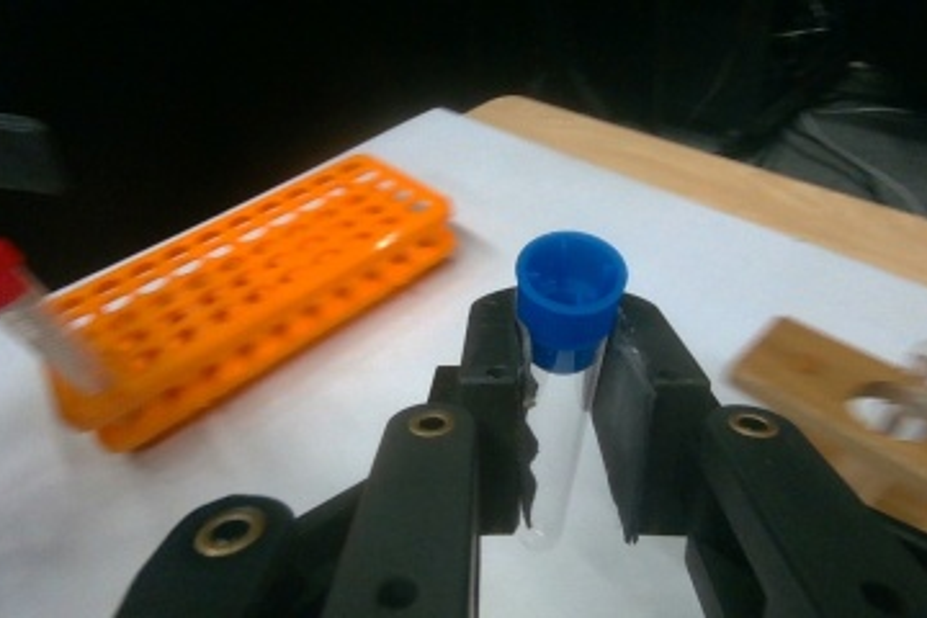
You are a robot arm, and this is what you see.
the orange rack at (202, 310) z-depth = 31.7 cm.
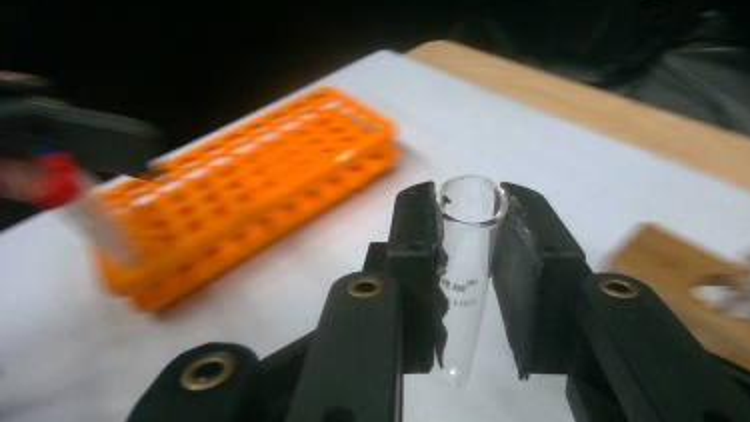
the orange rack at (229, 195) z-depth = 33.5 cm.
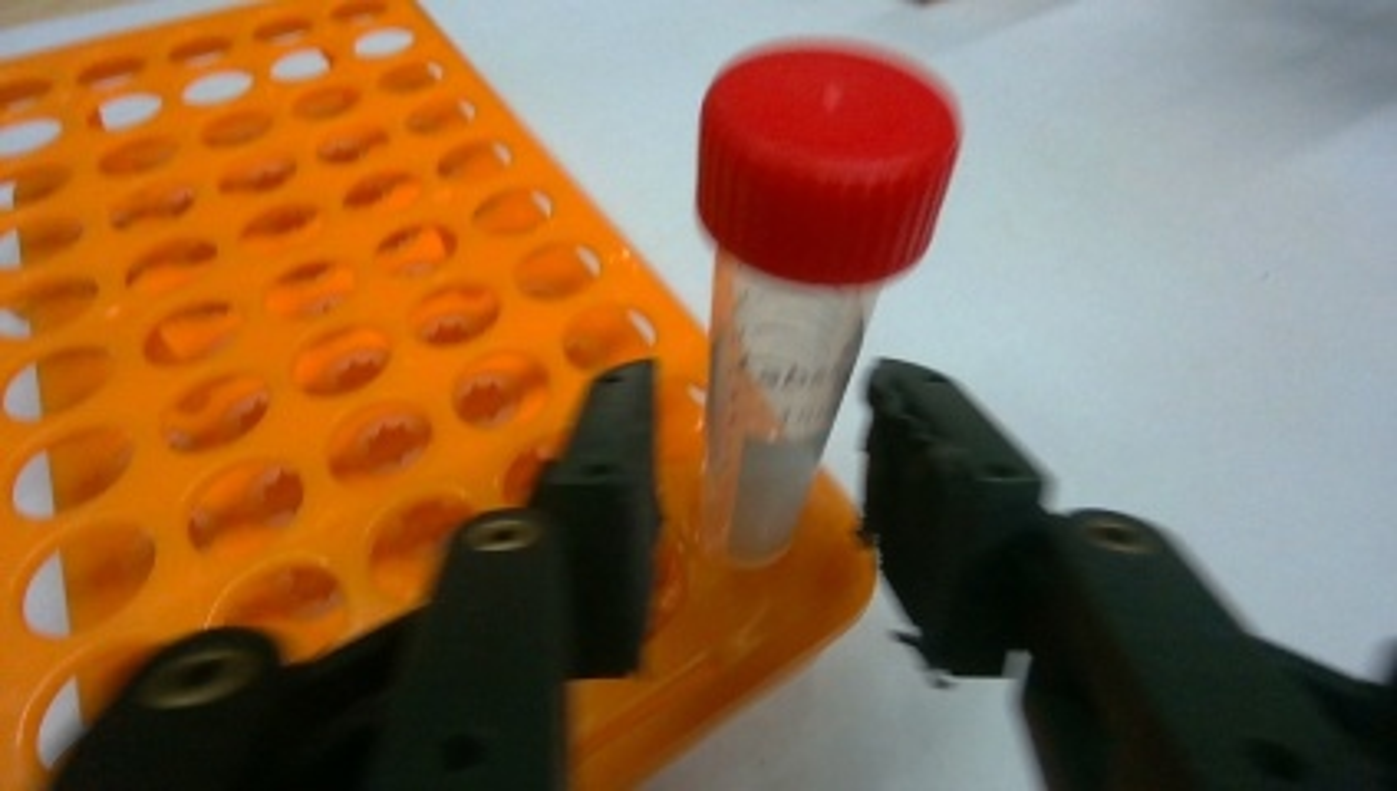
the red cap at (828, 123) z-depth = 5.4 cm.
